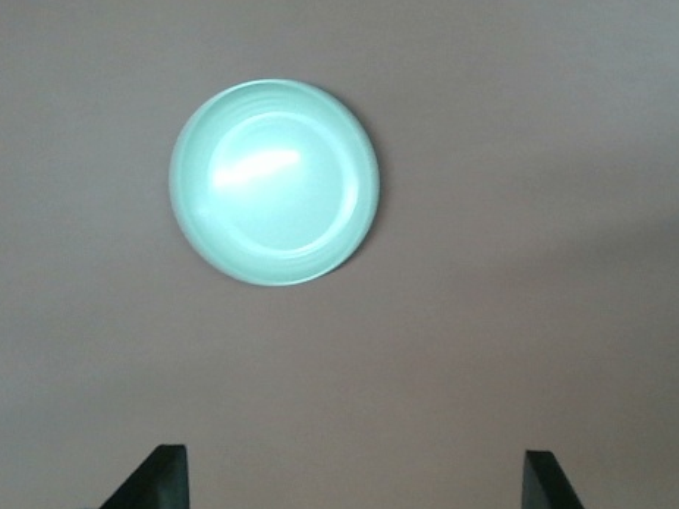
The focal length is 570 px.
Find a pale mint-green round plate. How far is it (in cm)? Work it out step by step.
Location: (273, 165)
Endpoints: (170, 182), (379, 182)
Apparent size = 379 - 170 = 209 px
Physical size ≈ 20.5 cm
Distance from the camera = focal length * physical size / apparent size = 570 * 20.5 / 209 = 55.9 cm
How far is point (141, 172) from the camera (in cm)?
58.2
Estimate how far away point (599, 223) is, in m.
0.576
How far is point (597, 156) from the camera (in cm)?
56.4
